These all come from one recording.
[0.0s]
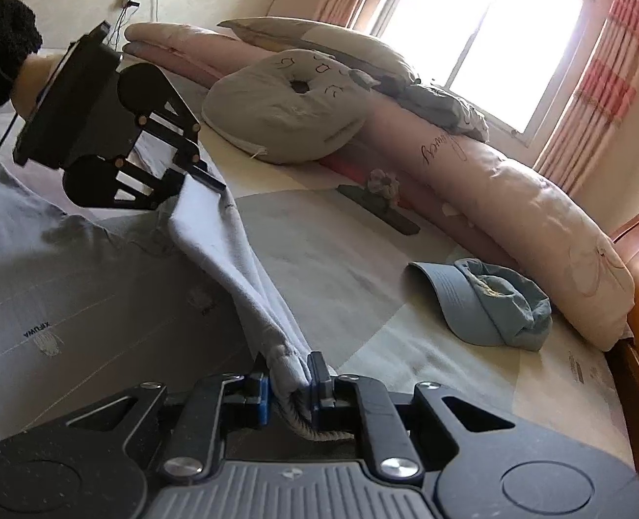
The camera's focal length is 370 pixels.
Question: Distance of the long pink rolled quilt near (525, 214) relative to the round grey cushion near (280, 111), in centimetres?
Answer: 51.6

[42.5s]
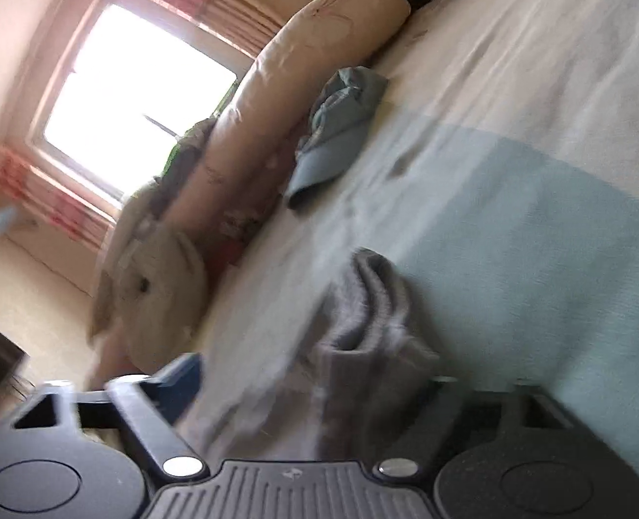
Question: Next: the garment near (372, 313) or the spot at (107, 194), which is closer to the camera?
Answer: garment near (372, 313)

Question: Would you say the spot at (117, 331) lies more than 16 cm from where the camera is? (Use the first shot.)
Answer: Yes

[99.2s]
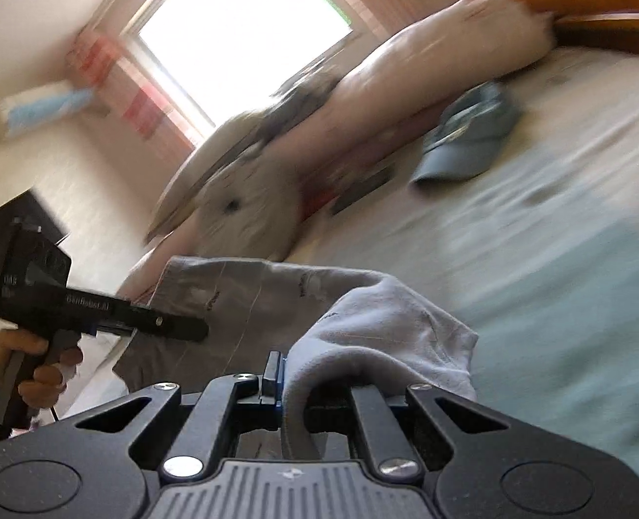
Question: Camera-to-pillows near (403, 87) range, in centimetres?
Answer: 74.5

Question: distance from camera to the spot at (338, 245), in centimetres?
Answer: 59.8

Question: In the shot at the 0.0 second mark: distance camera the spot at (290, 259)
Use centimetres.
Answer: 38.4

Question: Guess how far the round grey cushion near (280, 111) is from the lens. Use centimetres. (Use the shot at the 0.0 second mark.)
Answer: 63.3

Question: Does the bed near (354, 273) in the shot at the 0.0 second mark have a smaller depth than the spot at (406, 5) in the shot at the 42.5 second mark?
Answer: Yes

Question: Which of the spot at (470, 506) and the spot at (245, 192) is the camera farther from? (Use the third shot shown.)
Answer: spot at (245, 192)

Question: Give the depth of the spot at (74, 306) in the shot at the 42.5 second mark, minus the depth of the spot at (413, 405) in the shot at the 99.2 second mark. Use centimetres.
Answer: 226.0

